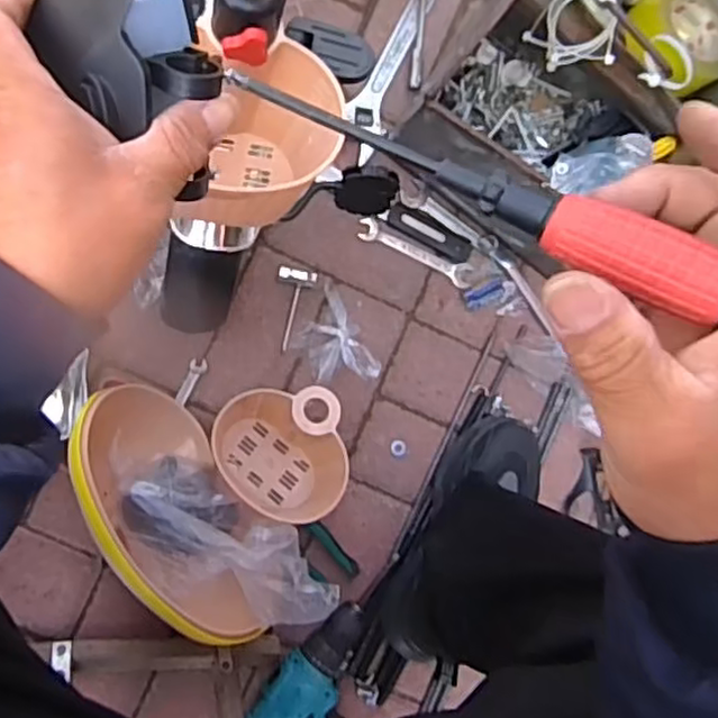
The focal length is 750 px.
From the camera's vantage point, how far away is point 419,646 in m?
0.830

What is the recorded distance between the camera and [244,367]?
2.782 feet

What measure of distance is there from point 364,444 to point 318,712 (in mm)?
292

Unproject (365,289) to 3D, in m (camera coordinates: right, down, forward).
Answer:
(0.000, -0.084, 0.895)

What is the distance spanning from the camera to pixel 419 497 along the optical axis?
89.6 centimetres

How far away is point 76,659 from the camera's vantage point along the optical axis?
2.576ft

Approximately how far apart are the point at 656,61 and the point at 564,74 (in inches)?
6.33

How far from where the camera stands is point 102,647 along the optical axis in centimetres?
79.4

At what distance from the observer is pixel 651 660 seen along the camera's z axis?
0.976ft

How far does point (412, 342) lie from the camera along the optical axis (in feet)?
2.957

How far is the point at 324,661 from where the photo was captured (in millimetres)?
826

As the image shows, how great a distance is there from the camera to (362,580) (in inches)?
34.40

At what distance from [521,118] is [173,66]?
68.5 centimetres

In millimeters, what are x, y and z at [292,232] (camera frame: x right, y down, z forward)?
(-84, -149, 866)

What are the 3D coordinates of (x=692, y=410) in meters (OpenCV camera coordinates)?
(0.099, 0.015, 0.250)
